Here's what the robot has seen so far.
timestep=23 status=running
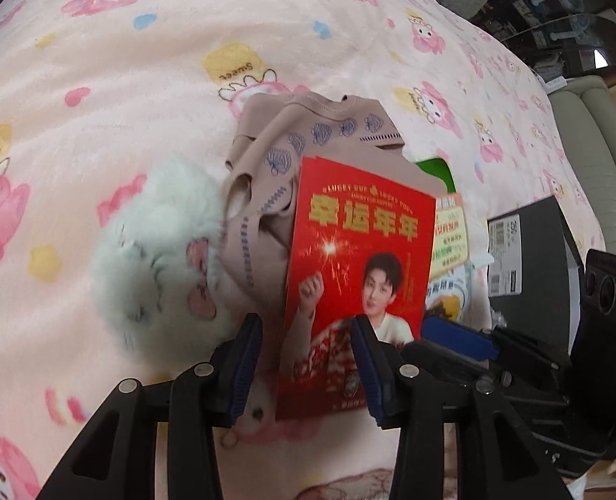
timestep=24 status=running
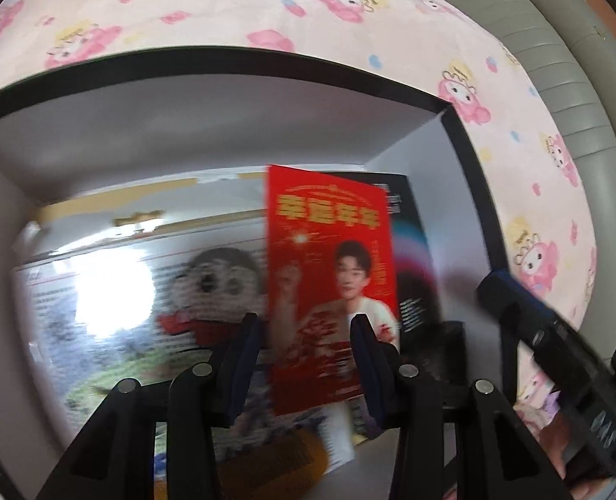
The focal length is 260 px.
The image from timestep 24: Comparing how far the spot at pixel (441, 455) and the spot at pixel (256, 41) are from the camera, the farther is the spot at pixel (256, 41).
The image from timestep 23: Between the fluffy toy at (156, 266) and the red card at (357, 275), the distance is 0.092 m.
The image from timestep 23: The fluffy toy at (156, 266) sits 0.087 m from the camera.
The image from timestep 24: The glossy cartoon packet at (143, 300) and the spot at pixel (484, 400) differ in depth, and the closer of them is the spot at pixel (484, 400).
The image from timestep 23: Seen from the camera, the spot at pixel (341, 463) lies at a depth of 0.117 m.
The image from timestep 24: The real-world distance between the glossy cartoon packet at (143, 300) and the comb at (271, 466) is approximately 0.115 m.
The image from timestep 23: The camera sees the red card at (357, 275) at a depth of 0.130 m.
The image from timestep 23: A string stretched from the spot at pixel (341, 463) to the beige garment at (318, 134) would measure 0.211 m.
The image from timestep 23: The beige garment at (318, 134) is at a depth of 0.165 m.
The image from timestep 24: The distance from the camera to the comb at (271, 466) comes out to 0.111 m.
